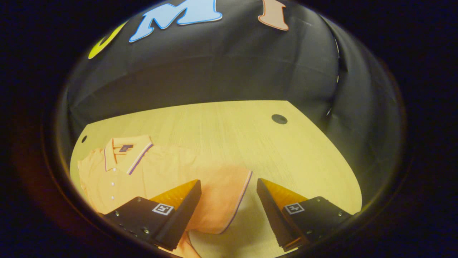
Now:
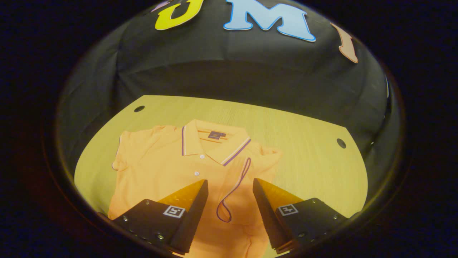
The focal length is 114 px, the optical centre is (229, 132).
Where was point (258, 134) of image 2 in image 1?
[159, 136]
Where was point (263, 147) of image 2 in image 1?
[161, 149]
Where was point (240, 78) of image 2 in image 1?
[147, 84]
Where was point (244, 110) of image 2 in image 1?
[154, 114]
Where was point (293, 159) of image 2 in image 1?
[196, 156]
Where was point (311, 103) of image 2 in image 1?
[230, 85]
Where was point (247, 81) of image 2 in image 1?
[153, 85]
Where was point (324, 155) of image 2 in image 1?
[250, 140]
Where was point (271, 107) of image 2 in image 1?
[185, 103]
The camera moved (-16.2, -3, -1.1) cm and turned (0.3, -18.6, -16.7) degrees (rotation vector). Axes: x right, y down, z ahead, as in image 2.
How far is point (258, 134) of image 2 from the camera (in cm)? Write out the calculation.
In image 1: (159, 136)
Lens distortion: too large to triangulate
Estimated depth ≈ 30.1 cm
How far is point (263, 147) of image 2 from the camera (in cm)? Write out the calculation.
In image 1: (161, 149)
Lens distortion: too large to triangulate
Estimated depth ≈ 26.6 cm
